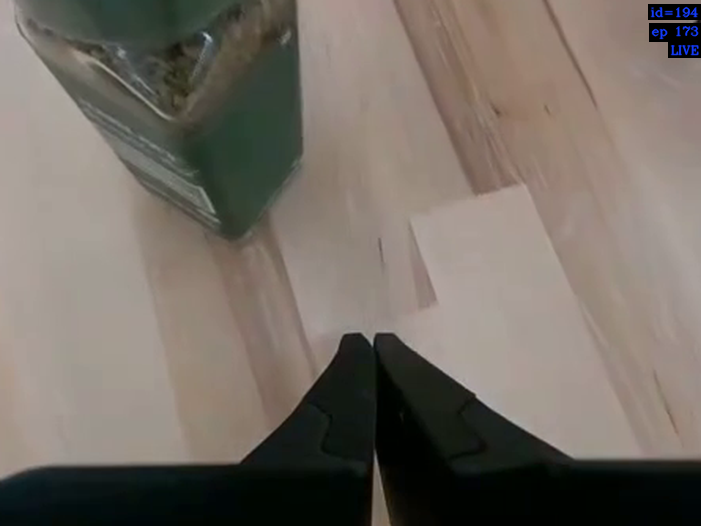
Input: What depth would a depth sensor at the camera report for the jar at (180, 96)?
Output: 9.4 centimetres
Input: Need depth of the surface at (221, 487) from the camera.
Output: 3.4 centimetres
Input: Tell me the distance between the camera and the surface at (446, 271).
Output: 17.1 centimetres
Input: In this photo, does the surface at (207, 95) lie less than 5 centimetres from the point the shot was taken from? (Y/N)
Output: N
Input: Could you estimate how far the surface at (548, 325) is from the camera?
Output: 16.8 centimetres
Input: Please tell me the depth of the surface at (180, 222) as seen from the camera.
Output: 17.1 centimetres
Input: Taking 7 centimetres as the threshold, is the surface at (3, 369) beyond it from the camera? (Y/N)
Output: Y
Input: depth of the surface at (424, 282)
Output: 17.0 centimetres
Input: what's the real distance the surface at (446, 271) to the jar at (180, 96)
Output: 10.5 centimetres
